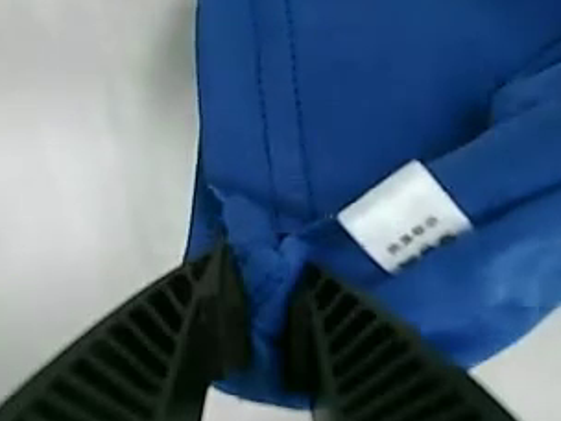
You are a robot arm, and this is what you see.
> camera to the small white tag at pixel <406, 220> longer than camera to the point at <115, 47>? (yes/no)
No.
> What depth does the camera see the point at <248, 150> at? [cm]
It's 16.9 cm away.
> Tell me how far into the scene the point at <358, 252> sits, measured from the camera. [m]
The point at <358, 252> sits about 0.146 m away.
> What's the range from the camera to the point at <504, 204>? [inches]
Depth: 5.8 in.
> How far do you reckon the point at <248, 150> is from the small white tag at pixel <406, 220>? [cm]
About 4.0 cm apart.
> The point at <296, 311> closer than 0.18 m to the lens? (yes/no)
Yes.
